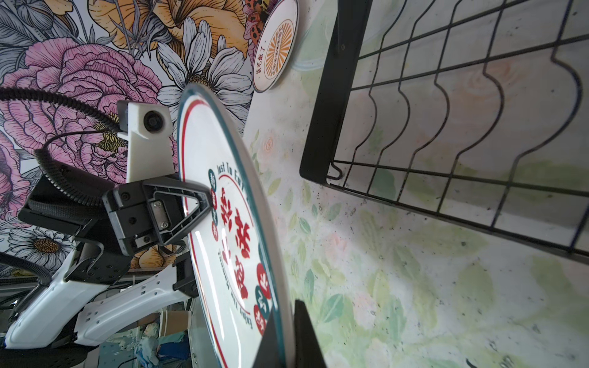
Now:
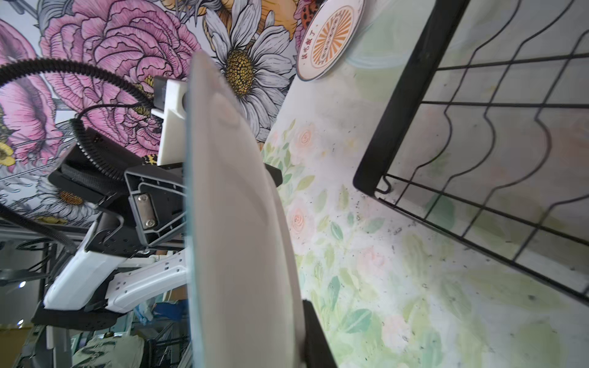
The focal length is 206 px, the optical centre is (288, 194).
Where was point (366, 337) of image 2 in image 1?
[342, 322]
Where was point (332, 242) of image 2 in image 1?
[302, 237]
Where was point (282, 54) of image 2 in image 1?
[239, 72]
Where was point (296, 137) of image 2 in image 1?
[261, 146]
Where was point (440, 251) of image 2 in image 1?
[388, 221]
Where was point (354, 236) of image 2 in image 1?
[319, 226]
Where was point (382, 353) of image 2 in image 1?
[357, 333]
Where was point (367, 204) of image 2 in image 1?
[325, 193]
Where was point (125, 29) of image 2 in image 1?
[81, 73]
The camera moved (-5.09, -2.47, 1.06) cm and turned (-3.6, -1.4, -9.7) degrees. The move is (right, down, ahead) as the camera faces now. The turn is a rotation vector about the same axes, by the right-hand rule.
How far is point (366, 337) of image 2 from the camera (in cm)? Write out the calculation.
Match in image 1: (342, 322)
Lens distortion: small, but non-square pixels can throw off triangulation
Estimated depth ≈ 26.9 cm
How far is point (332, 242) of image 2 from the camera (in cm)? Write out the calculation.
Match in image 1: (302, 237)
Lens distortion: small
Without the rotation = (302, 237) rotated by (3.6, 1.4, 9.7) degrees = (301, 226)
Parallax in x = 301 - 332 = -31 px
Pixels from centre = 301 - 288 = 13 px
Depth = (focal length · move right - pixels from centre · move ahead) / parallax = (206 · (-5.09) - 13 · 1.06) / (-31) = (-1048.54 - 13.78) / (-31) = -1062.32 / (-31) = 34.3 cm
